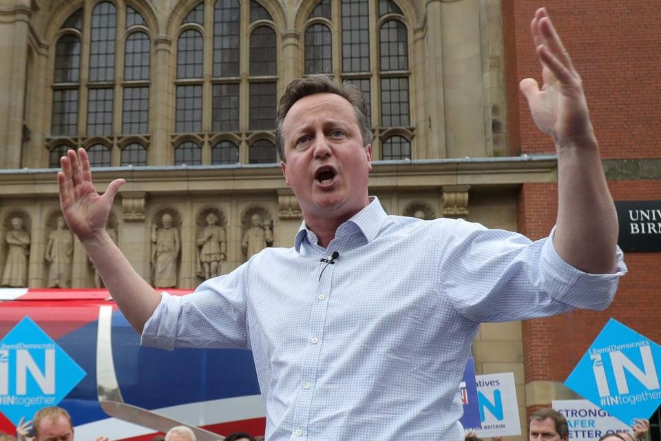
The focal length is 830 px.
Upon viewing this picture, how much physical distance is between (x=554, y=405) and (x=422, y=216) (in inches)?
192

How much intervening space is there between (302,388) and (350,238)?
1.23ft

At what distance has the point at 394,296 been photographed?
5.80ft

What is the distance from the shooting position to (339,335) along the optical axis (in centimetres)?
177

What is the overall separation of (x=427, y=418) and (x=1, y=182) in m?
14.0

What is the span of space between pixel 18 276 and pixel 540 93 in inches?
544

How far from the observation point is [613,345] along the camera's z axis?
27.2 feet

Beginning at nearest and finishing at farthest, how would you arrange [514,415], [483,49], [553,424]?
[553,424] → [514,415] → [483,49]

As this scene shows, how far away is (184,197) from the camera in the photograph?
14.4 meters

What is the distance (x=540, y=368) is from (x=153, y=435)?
21.1ft

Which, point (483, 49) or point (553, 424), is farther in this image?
point (483, 49)

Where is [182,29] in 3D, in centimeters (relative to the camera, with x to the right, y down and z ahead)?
(-322, -415, 1809)

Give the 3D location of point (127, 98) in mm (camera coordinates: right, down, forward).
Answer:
(-4388, -2630, 17969)

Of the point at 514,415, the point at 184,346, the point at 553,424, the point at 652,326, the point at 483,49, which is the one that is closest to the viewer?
the point at 184,346

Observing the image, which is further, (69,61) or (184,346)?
(69,61)

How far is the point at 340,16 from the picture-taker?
1802cm

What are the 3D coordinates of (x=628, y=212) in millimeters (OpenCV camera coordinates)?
(5010, -133, 13938)

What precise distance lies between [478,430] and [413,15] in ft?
35.1

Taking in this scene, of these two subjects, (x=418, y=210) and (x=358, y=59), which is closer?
(x=418, y=210)

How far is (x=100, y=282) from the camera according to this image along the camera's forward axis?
47.3 ft

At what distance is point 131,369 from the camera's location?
399 inches

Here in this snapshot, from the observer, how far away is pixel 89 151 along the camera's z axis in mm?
17688

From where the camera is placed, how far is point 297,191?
2002mm
